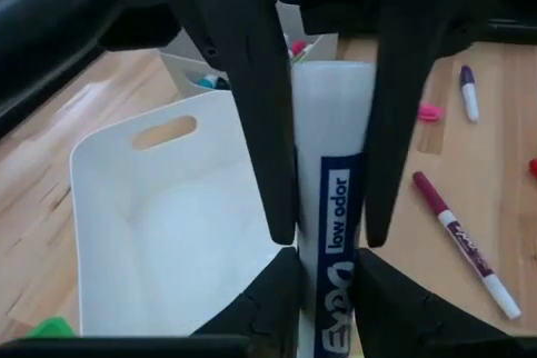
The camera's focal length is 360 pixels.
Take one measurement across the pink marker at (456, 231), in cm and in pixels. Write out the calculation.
Physical size ≈ 13.7 cm
Endpoints: (415, 172), (516, 317)
Apparent size = √((516 - 415)² + (317 - 172)²) = 177 px
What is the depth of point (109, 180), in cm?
29.6
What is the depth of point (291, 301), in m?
0.071
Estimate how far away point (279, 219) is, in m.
0.094
